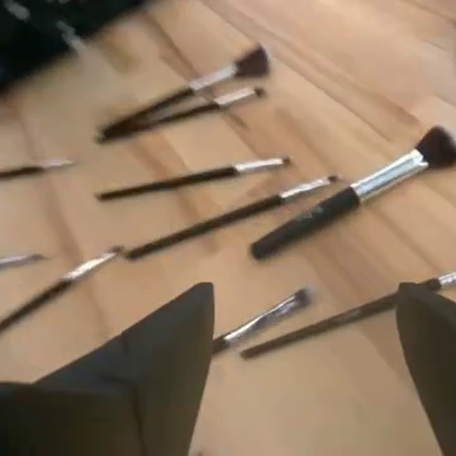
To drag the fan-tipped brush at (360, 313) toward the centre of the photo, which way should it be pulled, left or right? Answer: left
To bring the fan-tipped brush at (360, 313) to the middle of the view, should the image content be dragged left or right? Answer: left
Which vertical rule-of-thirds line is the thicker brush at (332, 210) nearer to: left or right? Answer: right
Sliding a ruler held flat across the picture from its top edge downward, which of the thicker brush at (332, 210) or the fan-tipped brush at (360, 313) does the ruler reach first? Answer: the thicker brush
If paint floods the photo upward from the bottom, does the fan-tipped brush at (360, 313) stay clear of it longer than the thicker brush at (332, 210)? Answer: no
